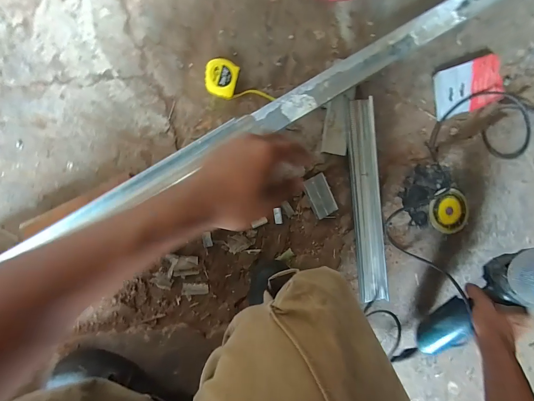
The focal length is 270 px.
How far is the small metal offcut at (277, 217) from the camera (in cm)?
56.8
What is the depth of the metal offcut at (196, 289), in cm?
56.0
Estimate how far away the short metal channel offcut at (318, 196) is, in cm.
56.8
